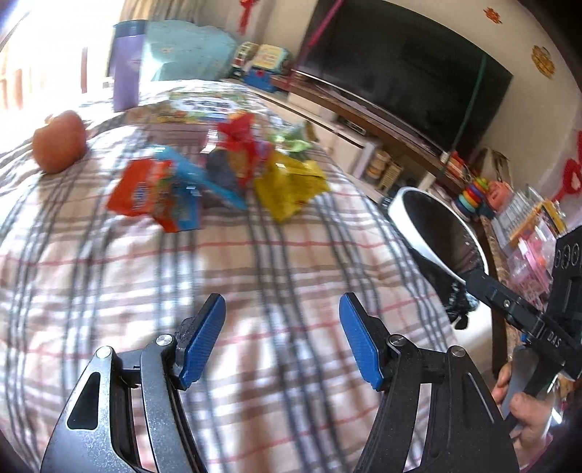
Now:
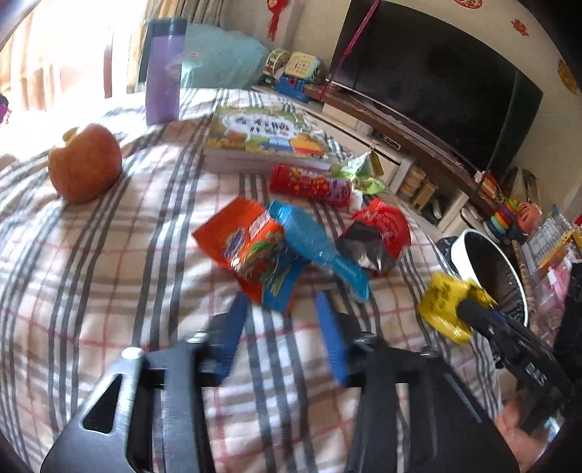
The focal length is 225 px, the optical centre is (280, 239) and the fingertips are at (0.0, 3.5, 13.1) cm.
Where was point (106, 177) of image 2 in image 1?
[74, 149]
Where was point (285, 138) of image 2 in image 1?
[224, 113]
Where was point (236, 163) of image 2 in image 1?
[177, 134]
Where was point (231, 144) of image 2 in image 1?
[174, 119]
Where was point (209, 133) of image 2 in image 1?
[159, 113]
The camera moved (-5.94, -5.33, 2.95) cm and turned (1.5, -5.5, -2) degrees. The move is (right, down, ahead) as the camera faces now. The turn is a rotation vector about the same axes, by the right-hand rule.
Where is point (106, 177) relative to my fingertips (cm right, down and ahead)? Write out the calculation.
Match in image 1: (74, 149)
Lens distortion: too large to triangulate
Depth ≈ 17.8 cm
Right of the camera ≈ -18.3 cm
Down from the camera ≈ -6.6 cm
From the fingertips = (right, down, depth) − fingertips = (-18.3, -6.6, 17.8) − (0.0, 3.5, 13.1) = (-18.3, -10.1, 4.7) cm
Between the fingers? no
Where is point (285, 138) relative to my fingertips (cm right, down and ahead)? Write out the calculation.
Match in image 1: (224, 113)
Lens distortion: too large to triangulate
Depth ≈ 29.2 cm
Right of the camera ≈ 0.7 cm
Down from the camera ≈ -14.2 cm
From the fingertips = (right, down, depth) − fingertips = (0.7, -14.2, 29.2) − (0.0, 3.5, 13.1) = (0.7, -17.7, 16.1) cm
Between the fingers? no
